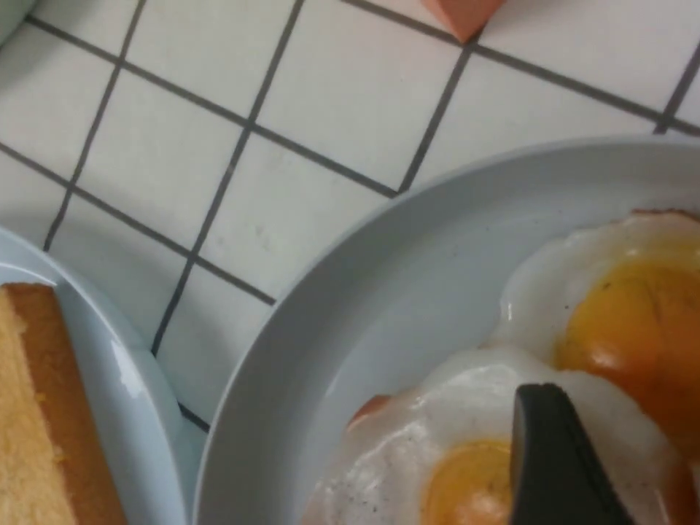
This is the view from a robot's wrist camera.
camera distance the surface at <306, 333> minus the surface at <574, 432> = 0.07 m
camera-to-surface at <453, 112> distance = 0.16 m
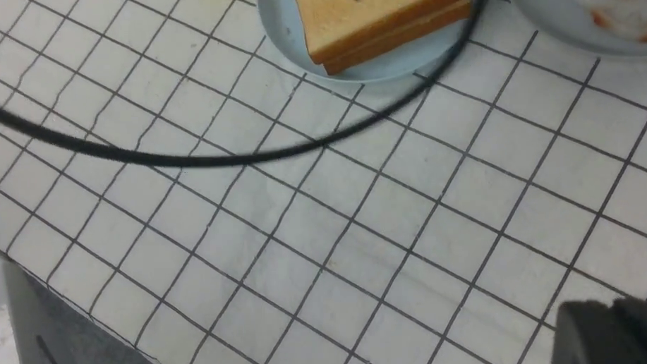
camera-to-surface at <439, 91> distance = 0.47 m
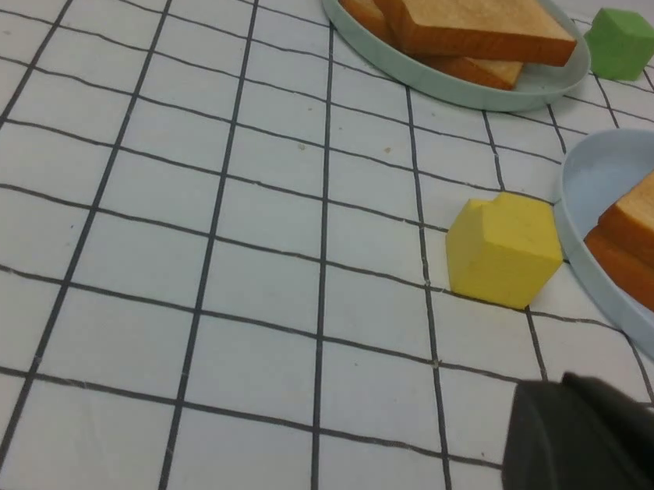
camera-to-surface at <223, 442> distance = 0.23 m
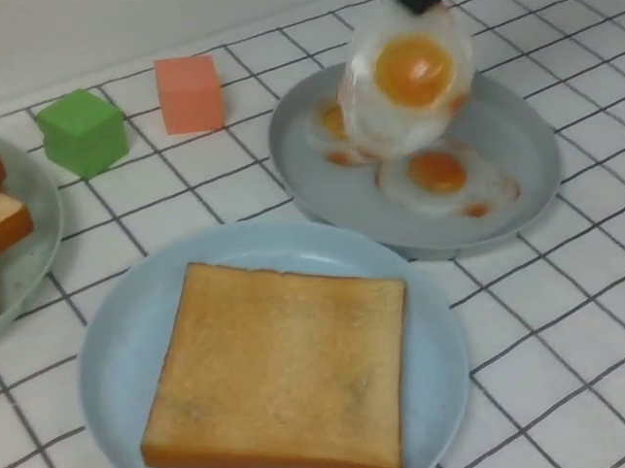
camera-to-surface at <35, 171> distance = 0.53 m
